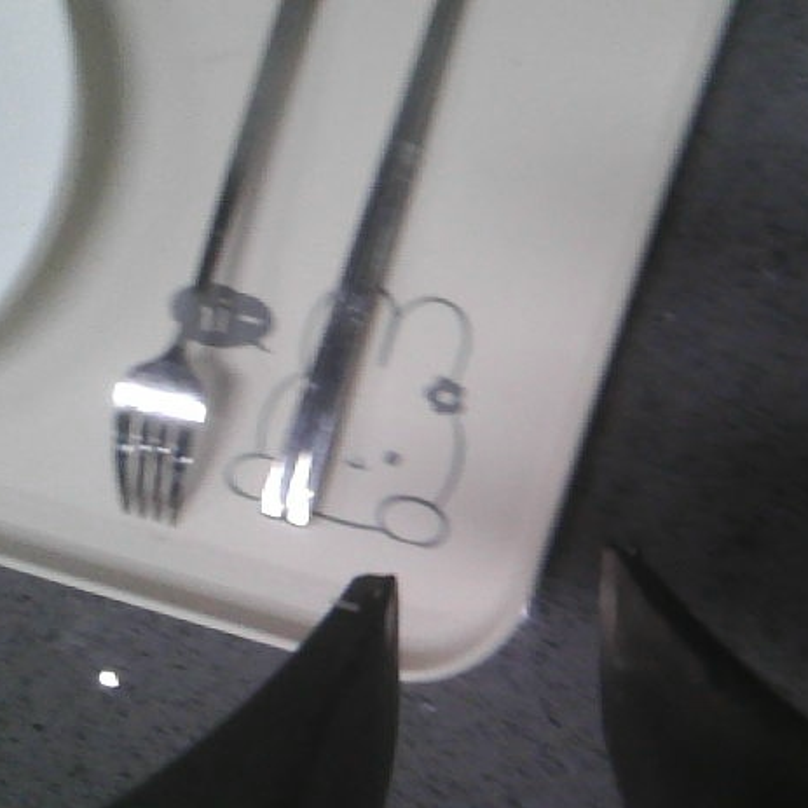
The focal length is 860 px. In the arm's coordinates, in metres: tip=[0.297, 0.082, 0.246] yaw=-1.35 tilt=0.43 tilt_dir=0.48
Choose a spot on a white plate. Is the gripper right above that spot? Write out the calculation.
White plate: at (2, 51)
Where the gripper would land: (561, 535)
Offset right in the picture ≈ -0.162 m
Offset up in the picture ≈ 0.148 m
Picture right, in the arm's axes = (cos(yaw), sin(yaw)) = (cos(-1.35), sin(-1.35)) = (0.219, -0.976)
Picture up, in the arm's axes = (-sin(yaw), cos(yaw)) = (0.976, 0.219)
Move = offset right * picture right + offset up * picture up = -0.162 * (0.219, -0.976) + 0.148 * (0.976, 0.219) = (0.109, 0.191) m
New position = tip + move = (0.297, 0.082) + (0.109, 0.191) = (0.406, 0.273) m
Length of the move = sqrt(0.109^2 + 0.191^2) = 0.220 m
Lined up (within 0.02 m)? 0.220 >= 0.02, so no
